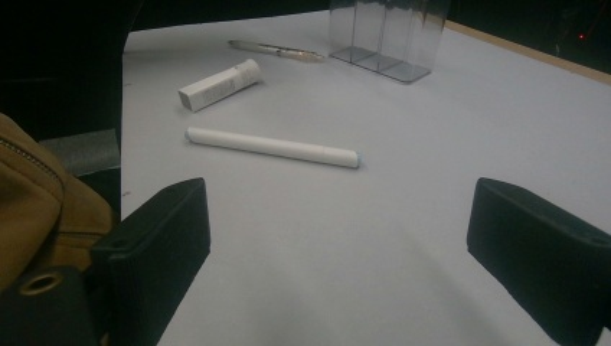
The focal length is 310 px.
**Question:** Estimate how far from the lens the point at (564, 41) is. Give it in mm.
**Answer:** 1623 mm

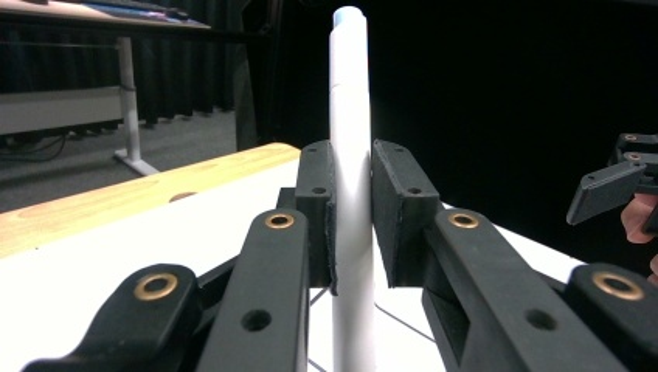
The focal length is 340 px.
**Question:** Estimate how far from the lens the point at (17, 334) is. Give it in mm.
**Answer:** 210 mm

